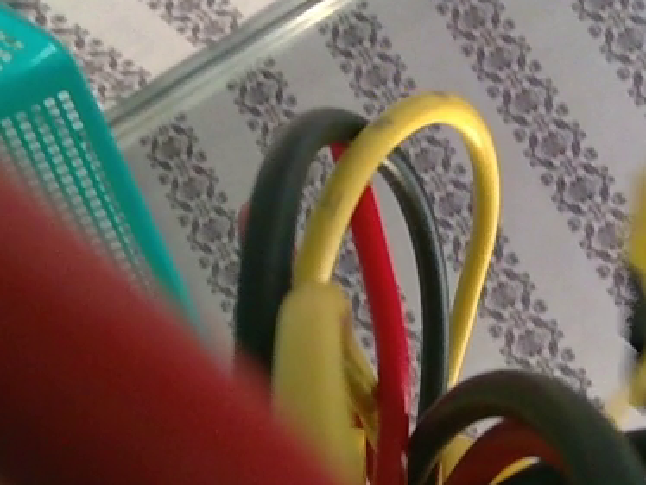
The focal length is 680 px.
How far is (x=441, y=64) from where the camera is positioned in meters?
0.785

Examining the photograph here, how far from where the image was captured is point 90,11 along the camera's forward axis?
69.2cm

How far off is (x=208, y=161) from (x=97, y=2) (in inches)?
9.20

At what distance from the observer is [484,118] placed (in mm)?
765

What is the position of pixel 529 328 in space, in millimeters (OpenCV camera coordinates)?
(228, 95, 732)

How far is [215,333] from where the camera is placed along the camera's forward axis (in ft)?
2.748

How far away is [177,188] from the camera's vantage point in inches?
34.15

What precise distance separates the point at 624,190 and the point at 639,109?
0.305 ft

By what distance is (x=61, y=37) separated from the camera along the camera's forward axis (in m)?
0.710

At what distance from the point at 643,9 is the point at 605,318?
35.0 cm

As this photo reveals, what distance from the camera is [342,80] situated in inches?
32.21

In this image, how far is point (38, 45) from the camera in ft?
2.026

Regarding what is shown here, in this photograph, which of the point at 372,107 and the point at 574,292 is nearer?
the point at 574,292

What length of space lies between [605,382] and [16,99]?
64.4 centimetres

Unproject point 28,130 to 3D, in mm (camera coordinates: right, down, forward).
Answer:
(-261, -101, 634)

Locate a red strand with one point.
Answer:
(382,302)
